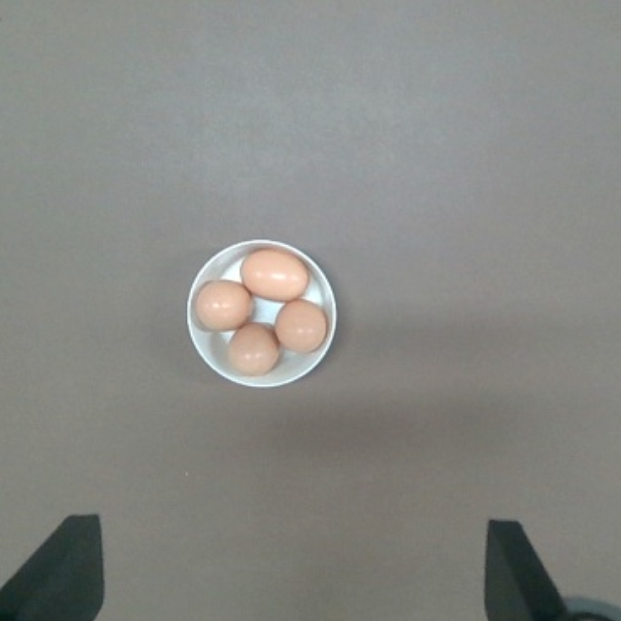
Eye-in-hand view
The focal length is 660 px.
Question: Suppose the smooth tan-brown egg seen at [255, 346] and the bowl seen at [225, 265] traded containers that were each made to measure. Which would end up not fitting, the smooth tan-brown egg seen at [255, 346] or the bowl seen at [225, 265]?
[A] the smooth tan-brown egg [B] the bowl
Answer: B

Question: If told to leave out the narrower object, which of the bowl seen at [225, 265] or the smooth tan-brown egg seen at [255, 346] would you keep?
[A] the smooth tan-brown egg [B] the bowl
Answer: B

